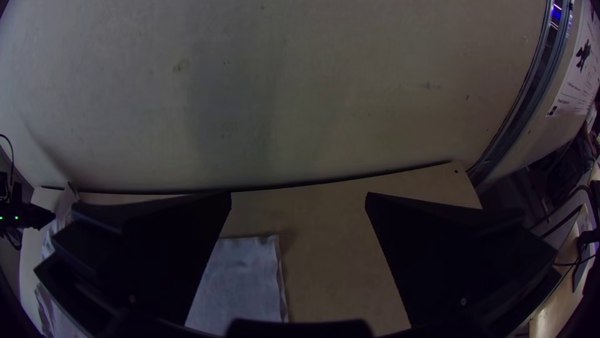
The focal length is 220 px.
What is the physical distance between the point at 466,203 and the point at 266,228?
0.297 m

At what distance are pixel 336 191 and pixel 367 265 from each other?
0.355 feet

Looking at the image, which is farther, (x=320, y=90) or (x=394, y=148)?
(x=394, y=148)

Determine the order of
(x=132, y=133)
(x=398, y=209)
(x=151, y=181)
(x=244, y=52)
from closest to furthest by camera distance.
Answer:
(x=398, y=209)
(x=244, y=52)
(x=132, y=133)
(x=151, y=181)

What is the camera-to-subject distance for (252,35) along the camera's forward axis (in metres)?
0.160

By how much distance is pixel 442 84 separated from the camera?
0.204m

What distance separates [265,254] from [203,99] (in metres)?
0.186

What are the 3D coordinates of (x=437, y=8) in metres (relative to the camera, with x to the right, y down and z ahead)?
(0.130, -0.125, 0.140)

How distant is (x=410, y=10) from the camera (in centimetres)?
14.5

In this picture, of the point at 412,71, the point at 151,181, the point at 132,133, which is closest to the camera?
the point at 412,71

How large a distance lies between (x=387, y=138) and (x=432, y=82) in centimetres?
9.2

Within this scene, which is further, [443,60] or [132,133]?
[132,133]

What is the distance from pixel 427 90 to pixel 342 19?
13.2cm

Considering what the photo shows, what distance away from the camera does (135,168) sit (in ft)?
0.875

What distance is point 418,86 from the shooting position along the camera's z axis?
205 mm

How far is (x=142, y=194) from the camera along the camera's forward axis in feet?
0.984

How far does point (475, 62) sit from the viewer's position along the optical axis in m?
0.180

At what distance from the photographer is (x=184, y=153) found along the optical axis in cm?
25.2

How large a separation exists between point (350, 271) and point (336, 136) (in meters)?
0.161

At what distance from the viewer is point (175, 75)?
0.176 m

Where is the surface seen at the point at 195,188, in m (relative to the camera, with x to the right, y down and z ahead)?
(-0.160, 0.072, 0.303)

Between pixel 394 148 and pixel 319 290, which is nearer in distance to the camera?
pixel 319 290

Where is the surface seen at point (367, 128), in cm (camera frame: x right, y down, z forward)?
(8.1, -1.7, 24.5)
